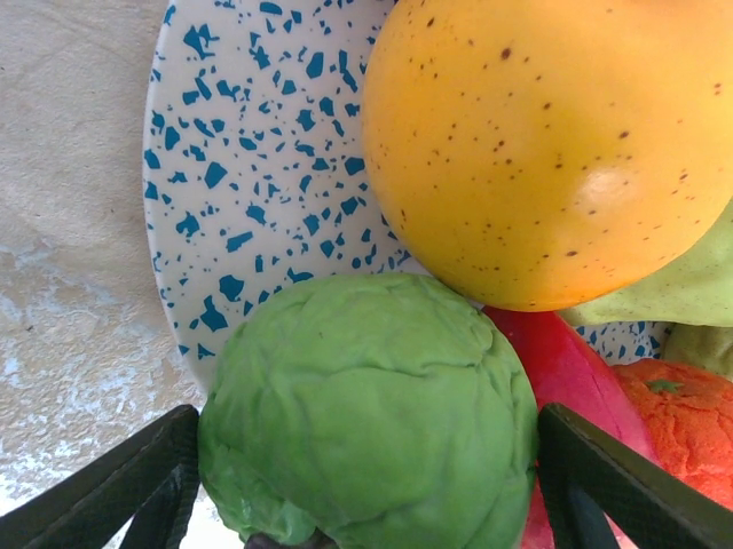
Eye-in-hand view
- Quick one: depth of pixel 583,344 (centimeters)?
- The depth is 11.7 cm.
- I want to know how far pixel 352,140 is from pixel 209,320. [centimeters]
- About 6.3 cm apart.
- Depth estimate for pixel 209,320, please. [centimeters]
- It's roughly 11.4 cm from the lens.
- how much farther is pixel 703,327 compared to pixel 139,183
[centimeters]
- 5.3 cm more distance.
